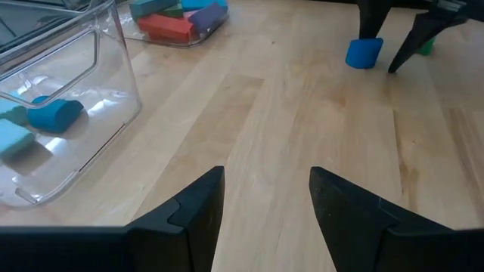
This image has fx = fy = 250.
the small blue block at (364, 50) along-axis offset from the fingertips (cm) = 20.7
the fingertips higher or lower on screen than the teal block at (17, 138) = lower
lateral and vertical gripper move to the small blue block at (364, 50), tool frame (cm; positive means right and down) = [13.0, -5.6]
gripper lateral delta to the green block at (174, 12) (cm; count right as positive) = -11.6
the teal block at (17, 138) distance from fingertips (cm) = 23.1
